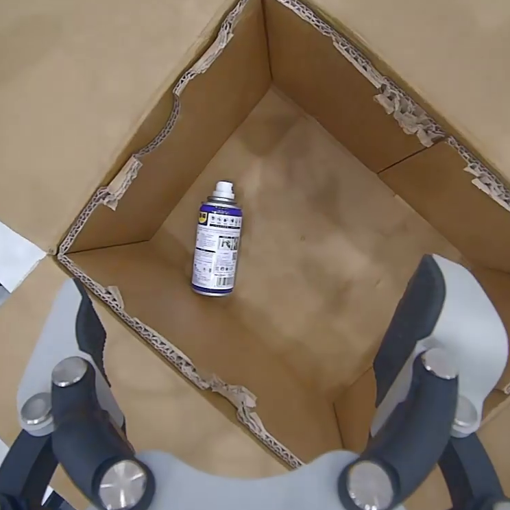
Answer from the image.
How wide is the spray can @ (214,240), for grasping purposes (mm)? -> About 45 millimeters.
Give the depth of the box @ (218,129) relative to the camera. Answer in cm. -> About 31.8 centimeters.
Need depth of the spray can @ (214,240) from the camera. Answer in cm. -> About 32.8 centimeters.
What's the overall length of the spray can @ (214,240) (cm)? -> About 11.6 centimeters.
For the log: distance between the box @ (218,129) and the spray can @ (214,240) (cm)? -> About 10.7 centimeters.
